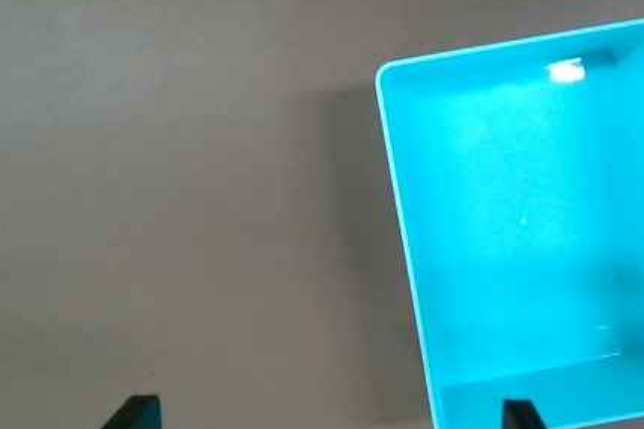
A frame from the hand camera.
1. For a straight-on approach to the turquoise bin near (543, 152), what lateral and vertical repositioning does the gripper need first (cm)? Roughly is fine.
Right by 17 centimetres, then up by 6 centimetres.
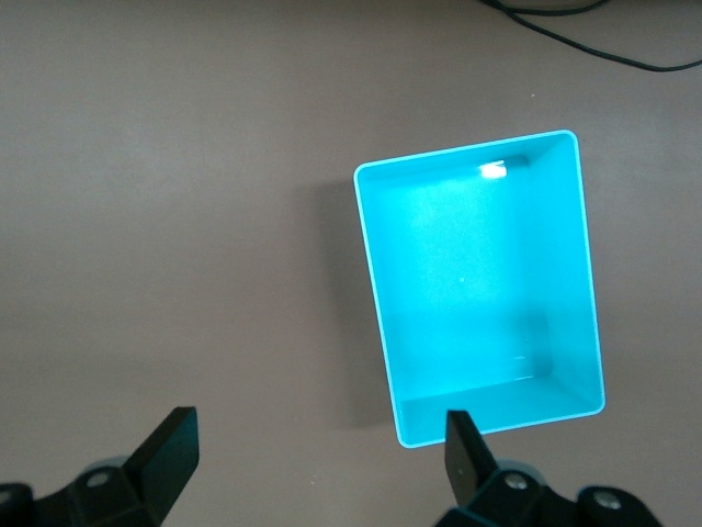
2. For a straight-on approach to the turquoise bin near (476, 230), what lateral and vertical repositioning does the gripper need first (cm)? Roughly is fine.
Right by 17 centimetres, then up by 6 centimetres.
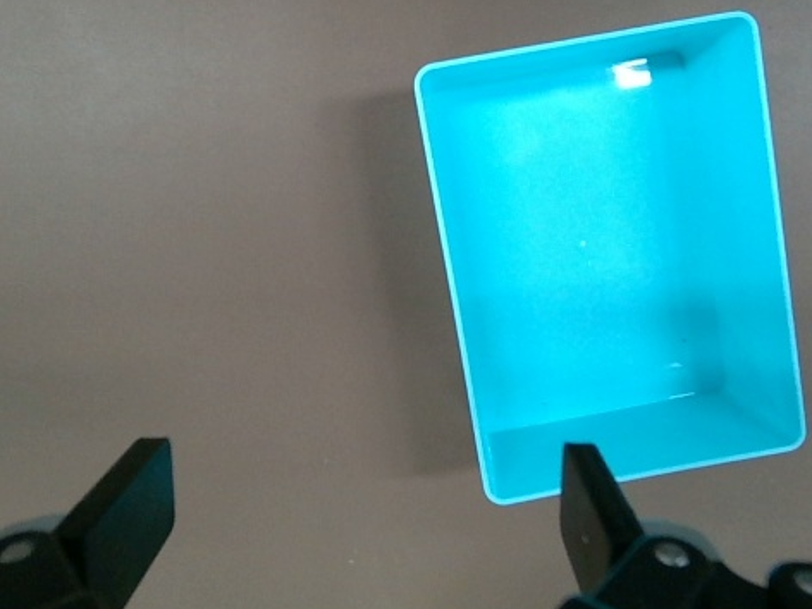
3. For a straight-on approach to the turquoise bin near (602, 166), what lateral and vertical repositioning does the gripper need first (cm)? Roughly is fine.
Right by 17 centimetres, then up by 6 centimetres.
